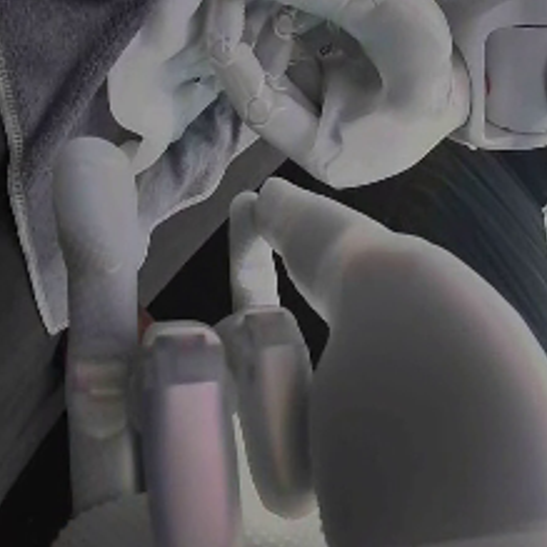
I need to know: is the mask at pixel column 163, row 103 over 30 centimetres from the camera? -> no
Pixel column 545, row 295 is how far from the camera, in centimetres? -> 151.2
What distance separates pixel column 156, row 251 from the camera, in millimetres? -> 342
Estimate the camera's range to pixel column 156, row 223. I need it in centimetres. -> 29.0
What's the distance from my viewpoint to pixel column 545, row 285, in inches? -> 61.4
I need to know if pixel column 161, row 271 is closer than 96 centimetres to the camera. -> yes
